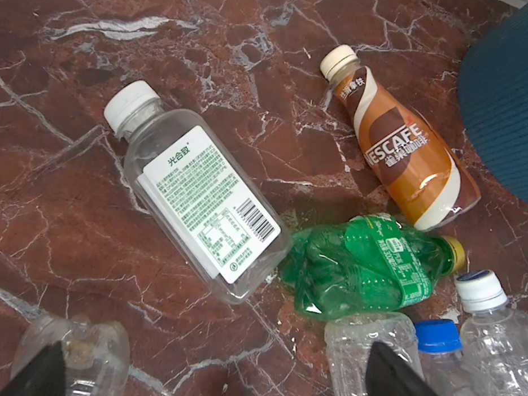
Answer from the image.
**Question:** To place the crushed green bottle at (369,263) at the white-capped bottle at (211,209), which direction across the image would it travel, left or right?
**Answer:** Left

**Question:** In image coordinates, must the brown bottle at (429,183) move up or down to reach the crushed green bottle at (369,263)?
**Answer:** Down

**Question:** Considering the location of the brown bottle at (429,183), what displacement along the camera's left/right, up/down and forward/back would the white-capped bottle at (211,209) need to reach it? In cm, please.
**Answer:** 17.4 centimetres to the right, 1.3 centimetres up, 4.2 centimetres forward

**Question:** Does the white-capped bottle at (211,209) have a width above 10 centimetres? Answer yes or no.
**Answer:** No

